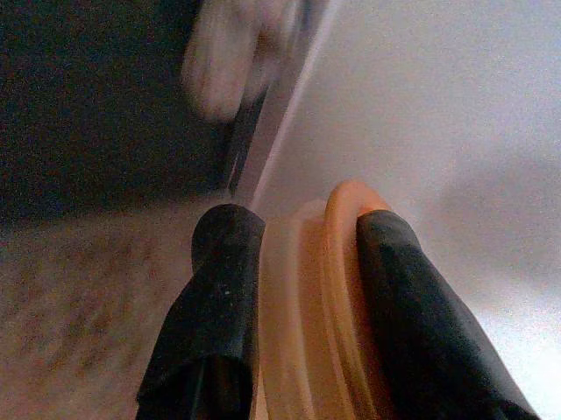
[request] How far from the camera would you say the round orange container @ <326, 290> is?
A: 37.2 cm B: 20.9 cm C: 6.6 cm D: 11.7 cm
[reply] C
[request] How far from the camera would you say the spot at <491, 280> is?
A: 23.5 cm B: 34.4 cm
[reply] B
[request] How far from the camera would you say the spot at <97, 220> is?
A: 87.0 cm B: 41.2 cm
[reply] A
[request] How far from the camera would you say the spot at <448, 141> is?
A: 25.4 cm B: 37.3 cm
[reply] B
[request] How far from the camera would you say the spot at <499, 271> is?
A: 23.2 cm B: 48.4 cm C: 33.5 cm
[reply] C
[request] How far from the camera would you say the spot at <290, 265> is?
A: 23.6 cm B: 7.2 cm C: 13.1 cm
[reply] B
[request] How far away from the viewer does the spot at <101, 274> sit?
A: 23.7 cm B: 12.8 cm C: 82.4 cm D: 44.2 cm
[reply] C
[request] depth of the spot at <401, 59>
A: 41.9 cm B: 86.5 cm
[reply] A
